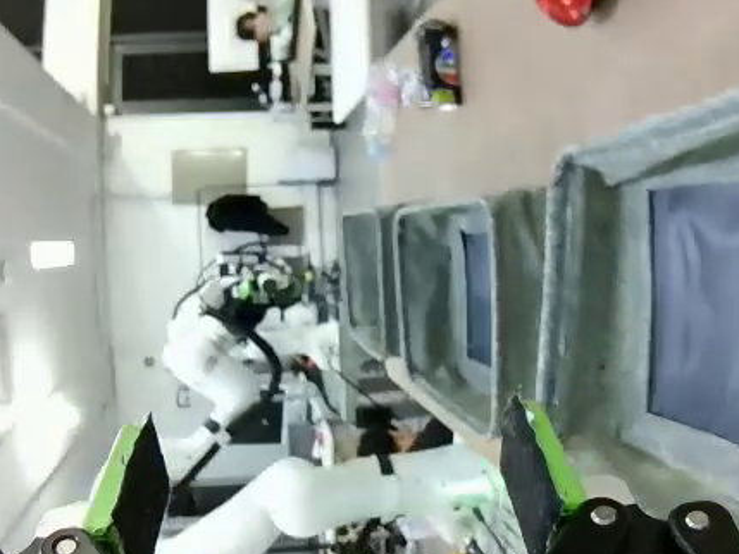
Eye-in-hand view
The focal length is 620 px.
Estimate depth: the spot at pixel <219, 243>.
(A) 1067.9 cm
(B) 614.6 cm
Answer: (B)
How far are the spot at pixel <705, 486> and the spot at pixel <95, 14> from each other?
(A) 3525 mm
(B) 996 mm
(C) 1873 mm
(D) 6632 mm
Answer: (D)
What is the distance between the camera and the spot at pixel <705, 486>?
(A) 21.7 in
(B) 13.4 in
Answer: (B)
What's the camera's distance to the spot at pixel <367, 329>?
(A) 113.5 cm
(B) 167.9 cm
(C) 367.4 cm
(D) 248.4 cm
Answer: (A)
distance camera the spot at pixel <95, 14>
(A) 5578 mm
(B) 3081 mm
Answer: (A)
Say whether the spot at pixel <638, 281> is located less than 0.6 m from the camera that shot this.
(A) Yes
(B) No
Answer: (A)
